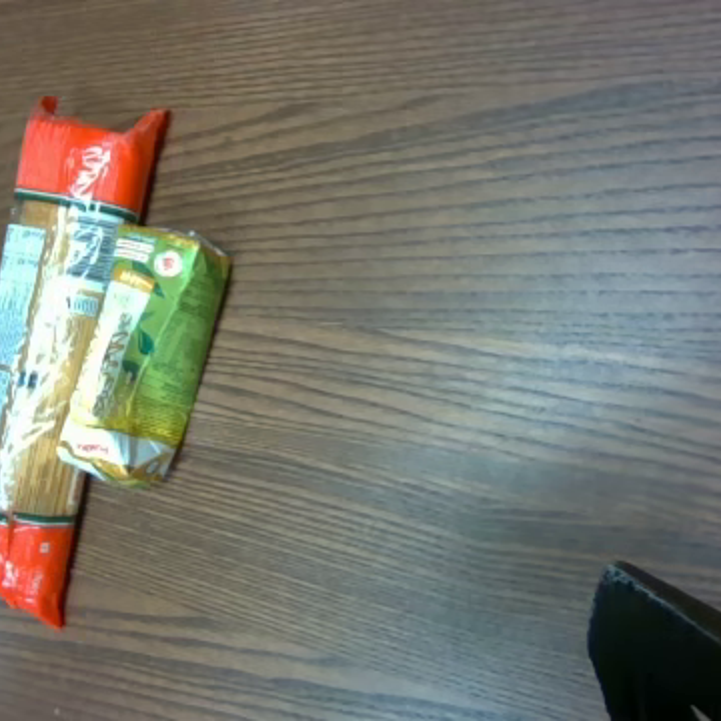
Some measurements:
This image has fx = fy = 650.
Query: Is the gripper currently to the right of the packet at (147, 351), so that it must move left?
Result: yep
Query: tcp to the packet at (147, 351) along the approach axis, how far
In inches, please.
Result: 9 in
